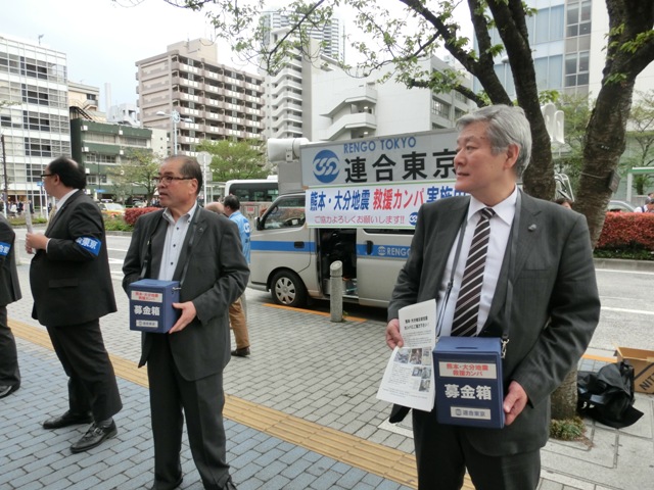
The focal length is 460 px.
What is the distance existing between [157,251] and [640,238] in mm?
13285

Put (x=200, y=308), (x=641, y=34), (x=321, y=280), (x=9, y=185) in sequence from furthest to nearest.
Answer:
1. (x=9, y=185)
2. (x=321, y=280)
3. (x=641, y=34)
4. (x=200, y=308)

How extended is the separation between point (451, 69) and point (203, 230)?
401 cm

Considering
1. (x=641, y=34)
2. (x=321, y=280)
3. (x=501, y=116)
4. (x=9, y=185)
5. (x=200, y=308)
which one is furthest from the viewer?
(x=9, y=185)

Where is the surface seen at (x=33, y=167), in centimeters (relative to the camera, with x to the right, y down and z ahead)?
(-3504, -920, 5428)

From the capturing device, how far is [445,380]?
1.47 metres

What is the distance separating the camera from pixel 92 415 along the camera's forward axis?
353 cm

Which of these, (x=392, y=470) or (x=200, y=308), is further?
(x=392, y=470)

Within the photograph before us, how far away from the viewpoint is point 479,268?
1654 mm

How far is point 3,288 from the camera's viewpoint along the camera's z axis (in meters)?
4.04

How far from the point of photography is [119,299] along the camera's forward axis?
841 centimetres

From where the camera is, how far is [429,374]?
1621 millimetres

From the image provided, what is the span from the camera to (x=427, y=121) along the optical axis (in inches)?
1939

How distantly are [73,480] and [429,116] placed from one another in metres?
50.8

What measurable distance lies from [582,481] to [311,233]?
5.05 meters

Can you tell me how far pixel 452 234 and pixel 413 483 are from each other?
1.75 meters

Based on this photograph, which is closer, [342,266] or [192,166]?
[192,166]

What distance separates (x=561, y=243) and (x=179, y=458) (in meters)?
2.43

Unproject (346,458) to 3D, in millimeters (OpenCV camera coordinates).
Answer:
(132, 1423, 3025)

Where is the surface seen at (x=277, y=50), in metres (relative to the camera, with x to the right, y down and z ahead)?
(-0.63, -2.46, 5.75)

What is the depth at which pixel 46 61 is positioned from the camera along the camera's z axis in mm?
53750

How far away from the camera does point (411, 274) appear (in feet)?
6.50

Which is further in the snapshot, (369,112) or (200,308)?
(369,112)
